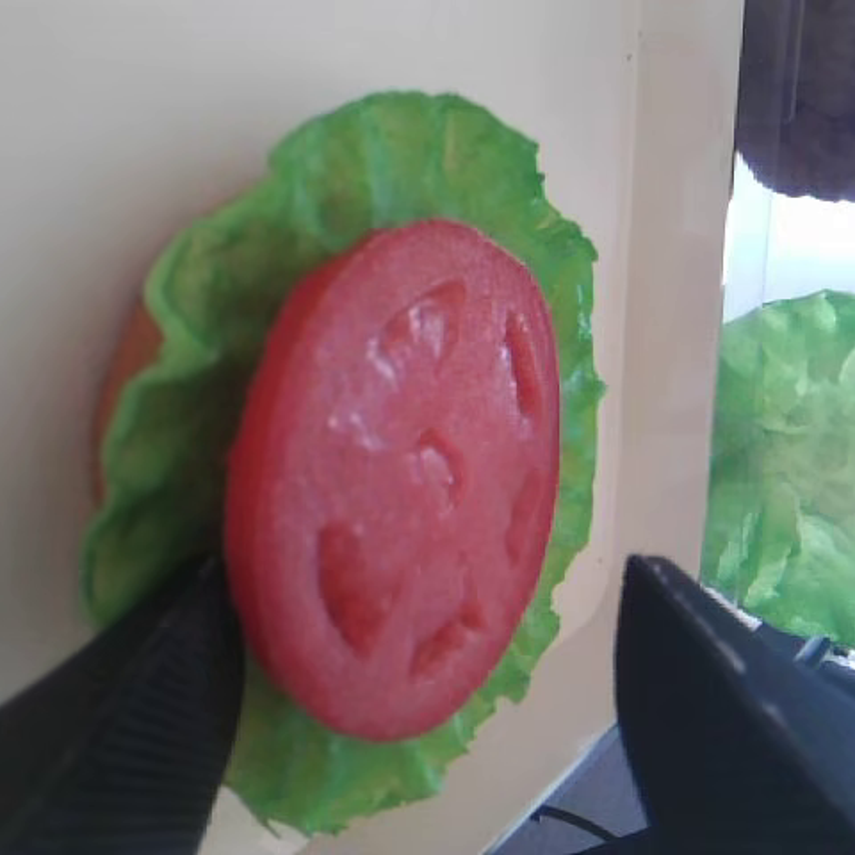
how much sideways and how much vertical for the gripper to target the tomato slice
Aligning the claw with the tomato slice in the end effector's frame takes 0 centimetres to the left and 2 centimetres up.
